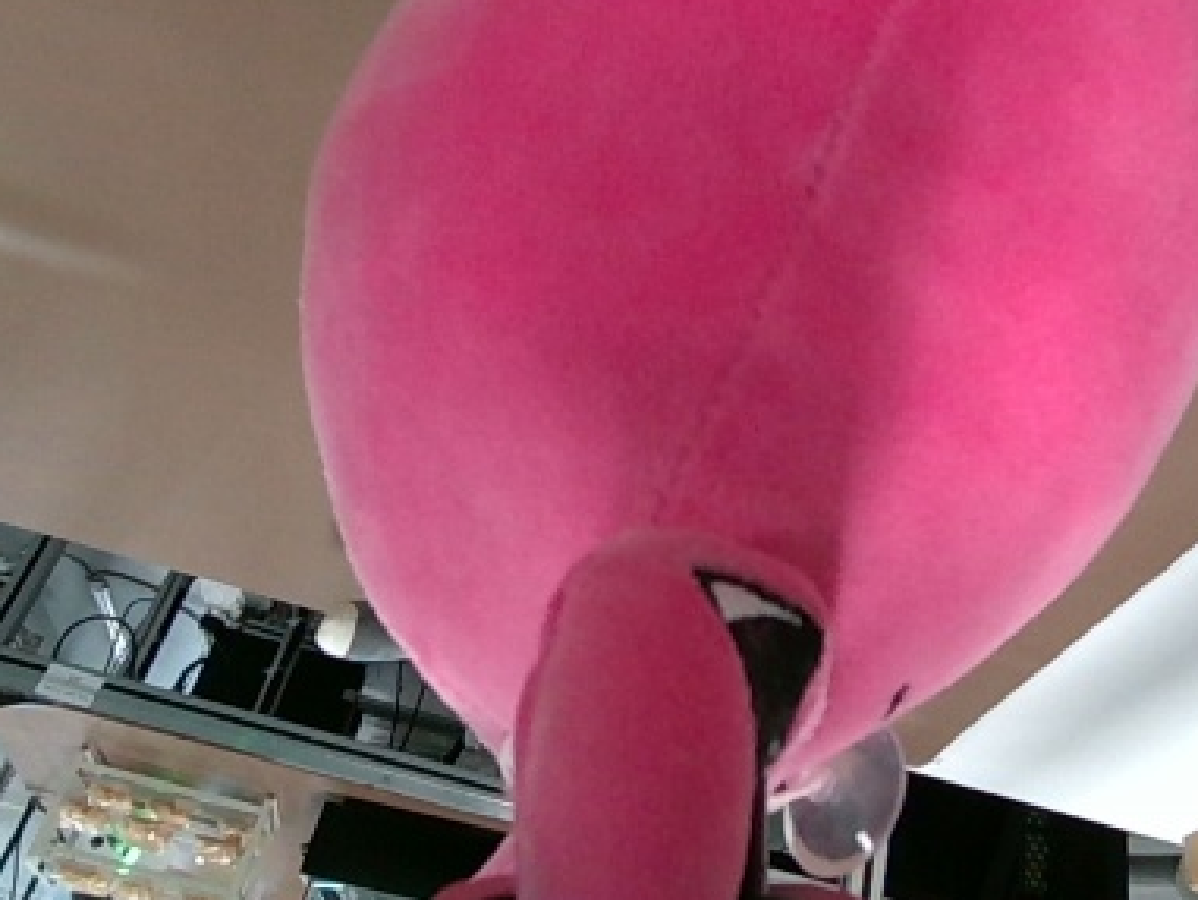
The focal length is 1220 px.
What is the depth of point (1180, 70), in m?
0.160
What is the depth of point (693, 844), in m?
0.107
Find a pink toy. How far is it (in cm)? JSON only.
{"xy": [784, 184], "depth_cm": 14.6}
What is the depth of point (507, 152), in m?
0.150
